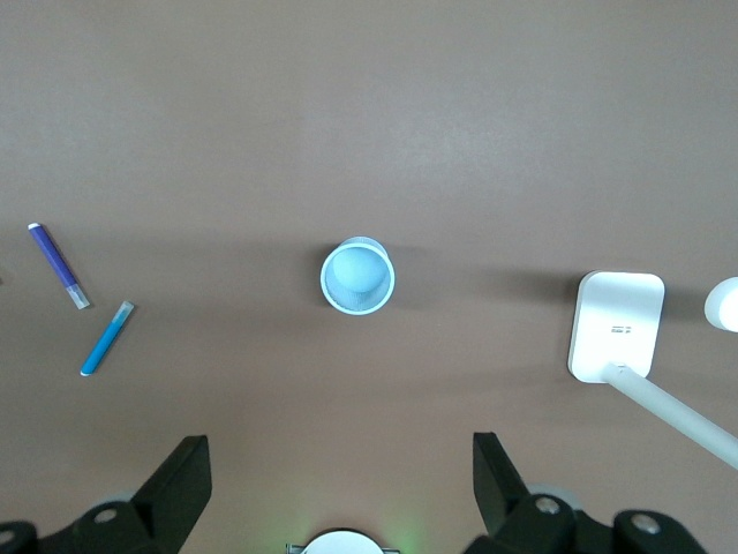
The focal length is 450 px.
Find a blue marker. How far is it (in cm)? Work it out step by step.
Position in the image: (39, 233)
Edge pixels: (32, 223), (85, 306)
Span in pixels = sqrt((85 - 32)**2 + (306 - 223)**2) = 98 px
Actual span ~ 13.2 cm
Depth = focal length * actual span / span in pixels = 450 * 13.2 / 98 = 60.6 cm
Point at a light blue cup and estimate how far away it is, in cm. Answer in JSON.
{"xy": [358, 274], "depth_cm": 63.0}
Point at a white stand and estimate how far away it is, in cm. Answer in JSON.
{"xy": [618, 305], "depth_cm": 63.3}
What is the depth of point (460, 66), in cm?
58.1
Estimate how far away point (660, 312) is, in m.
0.636
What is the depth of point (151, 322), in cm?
65.3
